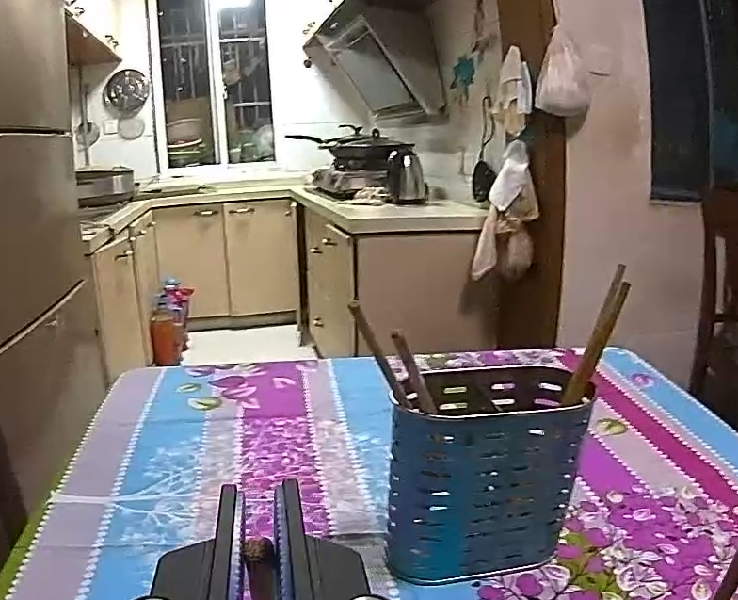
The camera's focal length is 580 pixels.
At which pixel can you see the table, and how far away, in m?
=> column 183, row 460, 0.55 m
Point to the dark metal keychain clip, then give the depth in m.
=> not in the image
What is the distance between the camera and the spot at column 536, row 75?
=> approx. 1.59 m
